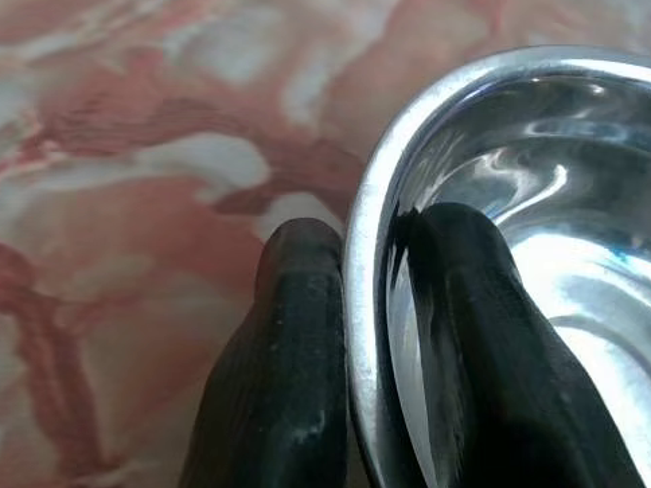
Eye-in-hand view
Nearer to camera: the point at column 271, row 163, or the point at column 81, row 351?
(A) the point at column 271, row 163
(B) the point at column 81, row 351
(B)
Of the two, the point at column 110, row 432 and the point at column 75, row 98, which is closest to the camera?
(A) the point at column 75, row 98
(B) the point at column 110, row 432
(B)
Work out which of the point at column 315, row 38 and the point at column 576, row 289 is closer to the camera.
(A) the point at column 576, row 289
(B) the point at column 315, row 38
(A)
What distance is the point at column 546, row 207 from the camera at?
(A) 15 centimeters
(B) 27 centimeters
(A)
